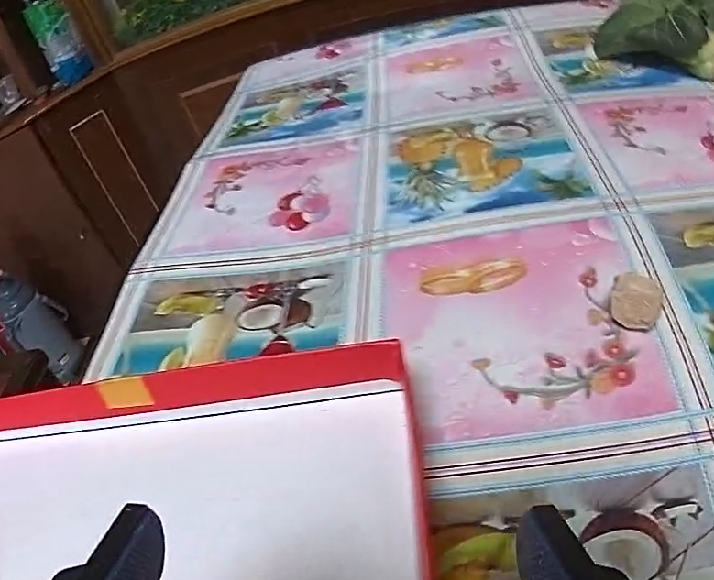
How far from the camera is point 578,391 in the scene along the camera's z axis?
0.213 metres

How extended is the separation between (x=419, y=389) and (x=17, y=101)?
1541 millimetres

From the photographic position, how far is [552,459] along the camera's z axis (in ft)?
0.634

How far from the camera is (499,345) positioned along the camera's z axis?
0.242 meters

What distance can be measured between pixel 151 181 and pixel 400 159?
124.5 cm

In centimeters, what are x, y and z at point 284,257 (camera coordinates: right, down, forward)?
(-4.2, -1.9, 33.1)

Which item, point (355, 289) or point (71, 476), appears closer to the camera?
point (71, 476)

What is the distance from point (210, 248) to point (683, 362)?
0.907 feet

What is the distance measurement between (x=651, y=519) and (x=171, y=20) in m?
1.414

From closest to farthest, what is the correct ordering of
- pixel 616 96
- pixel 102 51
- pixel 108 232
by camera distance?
pixel 616 96 < pixel 102 51 < pixel 108 232

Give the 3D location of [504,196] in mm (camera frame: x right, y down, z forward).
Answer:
(86, -56, 321)

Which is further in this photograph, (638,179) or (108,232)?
(108,232)

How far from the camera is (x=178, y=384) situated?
0.230 m

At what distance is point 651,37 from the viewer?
392mm

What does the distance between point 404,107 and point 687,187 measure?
23.9 cm

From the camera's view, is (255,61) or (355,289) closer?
(355,289)

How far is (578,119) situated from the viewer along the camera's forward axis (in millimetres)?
372

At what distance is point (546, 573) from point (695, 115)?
381mm

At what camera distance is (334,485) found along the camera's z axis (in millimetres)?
202

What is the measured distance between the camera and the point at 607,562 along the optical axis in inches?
6.21

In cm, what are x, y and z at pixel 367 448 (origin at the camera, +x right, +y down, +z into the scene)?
(0.4, 6.1, 21.2)

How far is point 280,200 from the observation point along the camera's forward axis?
38.0 centimetres

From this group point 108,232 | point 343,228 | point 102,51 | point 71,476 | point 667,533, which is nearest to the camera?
point 667,533
